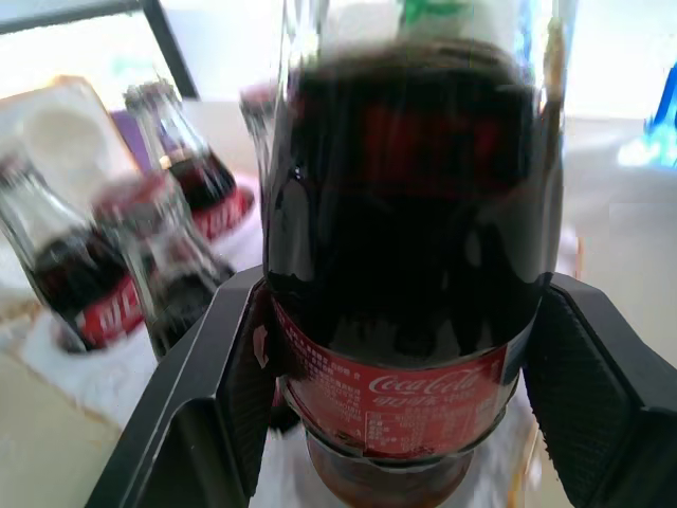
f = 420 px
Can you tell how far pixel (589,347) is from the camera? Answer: Estimated at 63 millimeters.
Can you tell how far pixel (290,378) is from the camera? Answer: Estimated at 76 millimeters.
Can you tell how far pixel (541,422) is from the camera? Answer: Estimated at 73 millimeters.
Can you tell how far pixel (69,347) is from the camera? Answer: Estimated at 213 millimeters.
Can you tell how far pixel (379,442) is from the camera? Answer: Estimated at 71 millimeters.
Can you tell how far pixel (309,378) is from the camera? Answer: Estimated at 71 millimeters.
